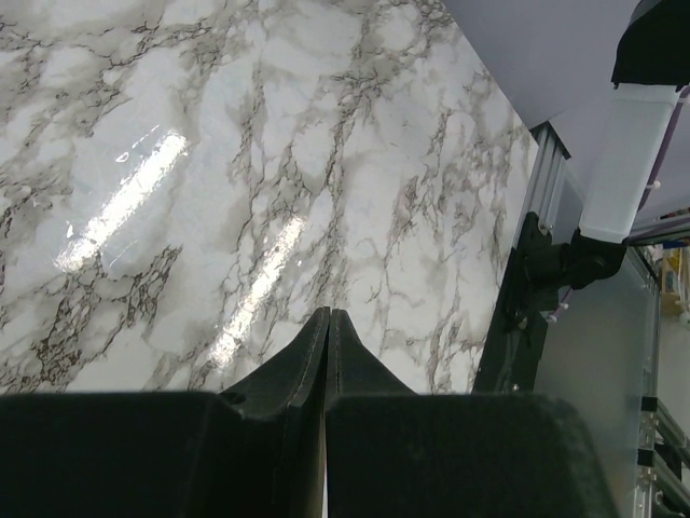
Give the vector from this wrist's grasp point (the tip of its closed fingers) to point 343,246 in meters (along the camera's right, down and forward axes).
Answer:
(0.002, -0.037, 0.281)

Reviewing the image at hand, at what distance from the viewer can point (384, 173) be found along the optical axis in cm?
48.8

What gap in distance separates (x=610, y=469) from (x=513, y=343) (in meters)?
0.355

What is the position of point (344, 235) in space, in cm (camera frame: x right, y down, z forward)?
(-0.3, -2.9, 43.4)

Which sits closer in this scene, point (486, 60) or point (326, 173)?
point (326, 173)

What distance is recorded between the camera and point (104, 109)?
30.8 cm

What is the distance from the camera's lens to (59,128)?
0.945 feet

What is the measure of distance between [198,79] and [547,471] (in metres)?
0.399

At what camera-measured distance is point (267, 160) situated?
1.282 feet

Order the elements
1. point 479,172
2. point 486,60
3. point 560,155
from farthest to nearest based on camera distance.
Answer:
point 560,155 → point 486,60 → point 479,172

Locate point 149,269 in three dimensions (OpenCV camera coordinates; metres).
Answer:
(-0.147, 0.004, 0.310)

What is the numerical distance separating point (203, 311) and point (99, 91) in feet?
0.591

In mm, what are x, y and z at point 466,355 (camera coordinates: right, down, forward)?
(148, 114, 527)

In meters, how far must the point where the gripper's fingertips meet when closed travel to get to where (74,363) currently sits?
0.216

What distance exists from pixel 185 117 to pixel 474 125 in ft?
1.435

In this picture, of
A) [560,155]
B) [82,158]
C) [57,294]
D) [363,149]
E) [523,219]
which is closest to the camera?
[57,294]

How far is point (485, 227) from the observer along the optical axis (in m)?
0.601

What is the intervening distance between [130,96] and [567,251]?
21.53 inches

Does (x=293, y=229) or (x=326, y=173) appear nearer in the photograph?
(x=293, y=229)

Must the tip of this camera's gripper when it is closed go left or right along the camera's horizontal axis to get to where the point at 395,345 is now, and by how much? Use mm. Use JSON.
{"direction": "right", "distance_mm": 57}

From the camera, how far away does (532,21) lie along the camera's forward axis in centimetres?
65.3

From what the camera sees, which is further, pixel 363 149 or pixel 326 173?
pixel 363 149

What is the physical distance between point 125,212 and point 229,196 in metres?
0.084

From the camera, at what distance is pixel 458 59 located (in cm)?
63.1

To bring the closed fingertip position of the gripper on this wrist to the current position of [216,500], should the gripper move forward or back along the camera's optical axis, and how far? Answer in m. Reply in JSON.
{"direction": "back", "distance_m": 0.113}

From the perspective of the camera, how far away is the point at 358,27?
1.643ft

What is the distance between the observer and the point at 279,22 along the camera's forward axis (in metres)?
0.427
